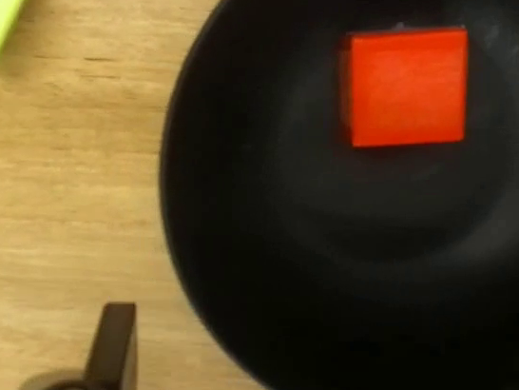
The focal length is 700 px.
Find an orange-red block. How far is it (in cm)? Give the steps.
Pixel: (410, 87)
Endpoints: (346, 91), (466, 83)
Span in pixels = √((466 - 346)² + (91 - 83)²) = 120 px
Actual span ≈ 3.9 cm
Distance from the camera = focal length × actual span / span in pixels = 700 × 3.9 / 120 = 22.8 cm
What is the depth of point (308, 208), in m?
0.274
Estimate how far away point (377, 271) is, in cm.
27.8
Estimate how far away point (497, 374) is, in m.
0.244
